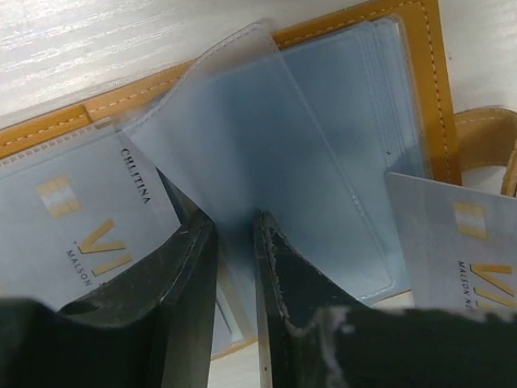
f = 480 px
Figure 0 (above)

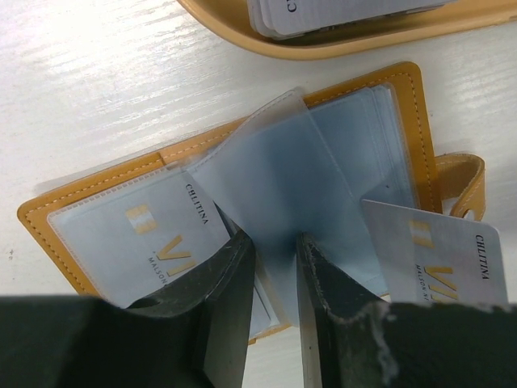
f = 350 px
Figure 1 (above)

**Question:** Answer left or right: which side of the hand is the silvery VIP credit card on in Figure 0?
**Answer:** Right.

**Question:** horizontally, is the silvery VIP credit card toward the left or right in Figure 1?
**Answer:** Right.

